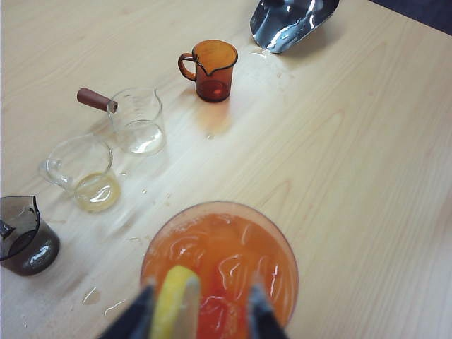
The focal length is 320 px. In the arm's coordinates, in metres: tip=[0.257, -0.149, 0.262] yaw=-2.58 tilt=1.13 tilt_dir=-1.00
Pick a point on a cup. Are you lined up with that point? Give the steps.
Cup: pixel (215, 56)
Where the gripper would land if lowered vertically: (210, 331)
Error right in the picture ≈ -0.020 m
Error up in the picture ≈ 0.344 m
Picture right, in the arm's axes = (cos(yaw), sin(yaw)) = (cos(-2.58), sin(-2.58)) = (-0.846, -0.533)
Picture up, in the arm's axes = (-sin(yaw), cos(yaw)) = (0.533, -0.846)
Move = error right × picture right + error up × picture up = -0.020 × (-0.846, -0.533) + 0.344 × (0.533, -0.846) = (0.200, -0.280) m
Goal = tip + move = (0.257, -0.149) + (0.200, -0.280) = (0.457, -0.429) m
Distance to move = √(0.200² + (-0.280)²) = 0.344 m
Lined up (within 0.02 m)? 0.344 ≥ 0.02, so no
